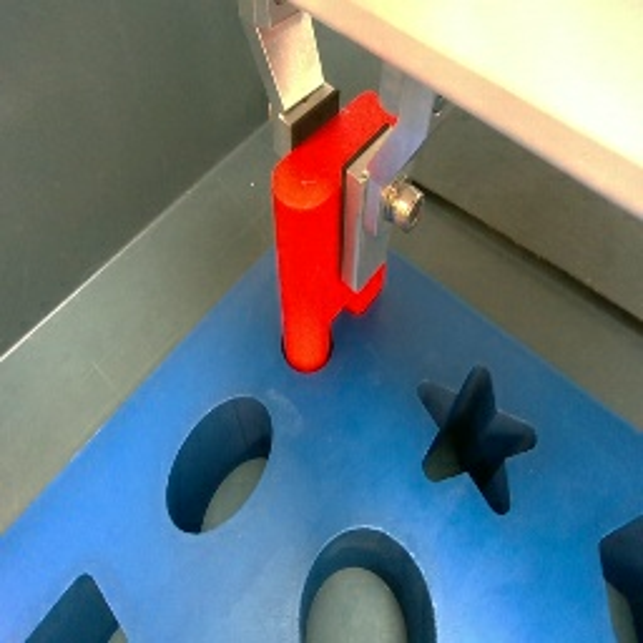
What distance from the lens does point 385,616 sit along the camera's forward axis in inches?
6.42

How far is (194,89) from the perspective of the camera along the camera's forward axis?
0.28 metres

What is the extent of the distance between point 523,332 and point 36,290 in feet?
0.98

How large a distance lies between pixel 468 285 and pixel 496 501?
0.13 m

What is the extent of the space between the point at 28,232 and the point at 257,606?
0.21m

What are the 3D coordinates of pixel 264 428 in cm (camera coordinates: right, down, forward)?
(-2.1, 3.5, 16.9)

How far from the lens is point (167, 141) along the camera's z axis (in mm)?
280

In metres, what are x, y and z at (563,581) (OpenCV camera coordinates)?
(0.082, 0.065, 0.128)

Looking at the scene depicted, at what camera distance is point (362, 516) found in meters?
0.14

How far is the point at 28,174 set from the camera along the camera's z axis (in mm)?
225

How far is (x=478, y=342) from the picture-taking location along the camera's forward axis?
0.17 metres

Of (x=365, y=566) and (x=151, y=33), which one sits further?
(x=151, y=33)

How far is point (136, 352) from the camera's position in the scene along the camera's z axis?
0.761 ft

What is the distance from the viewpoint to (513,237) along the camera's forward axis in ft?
0.86

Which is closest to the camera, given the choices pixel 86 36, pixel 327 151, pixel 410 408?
pixel 327 151

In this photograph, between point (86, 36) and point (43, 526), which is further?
point (86, 36)

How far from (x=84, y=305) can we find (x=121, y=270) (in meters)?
0.03

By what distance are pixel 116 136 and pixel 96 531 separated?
0.19 meters

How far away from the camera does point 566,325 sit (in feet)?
0.78

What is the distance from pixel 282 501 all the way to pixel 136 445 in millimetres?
60

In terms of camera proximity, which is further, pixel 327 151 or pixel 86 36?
pixel 86 36

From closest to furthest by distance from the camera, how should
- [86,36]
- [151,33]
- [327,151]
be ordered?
[327,151], [86,36], [151,33]

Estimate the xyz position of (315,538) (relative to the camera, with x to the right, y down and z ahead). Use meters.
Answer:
(0.000, 0.057, 0.136)
